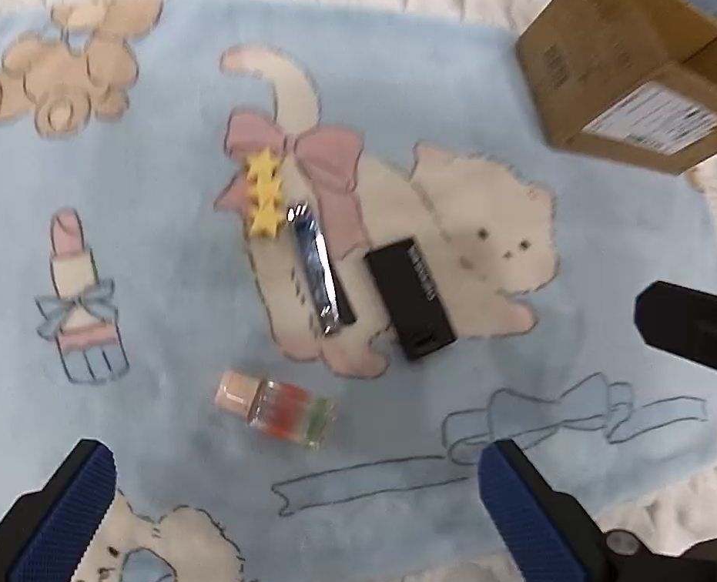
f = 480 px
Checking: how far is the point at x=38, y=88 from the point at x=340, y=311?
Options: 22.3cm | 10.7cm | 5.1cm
22.3cm

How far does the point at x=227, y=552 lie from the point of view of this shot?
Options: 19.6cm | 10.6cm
19.6cm

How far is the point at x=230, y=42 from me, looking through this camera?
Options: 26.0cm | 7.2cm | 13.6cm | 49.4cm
26.0cm

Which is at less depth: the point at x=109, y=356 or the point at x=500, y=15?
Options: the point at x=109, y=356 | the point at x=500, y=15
the point at x=109, y=356

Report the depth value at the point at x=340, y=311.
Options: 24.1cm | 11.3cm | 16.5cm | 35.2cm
24.1cm

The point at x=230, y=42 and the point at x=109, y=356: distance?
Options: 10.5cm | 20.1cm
20.1cm

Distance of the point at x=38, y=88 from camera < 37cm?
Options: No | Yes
Yes

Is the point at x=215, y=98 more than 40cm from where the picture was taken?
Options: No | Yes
No

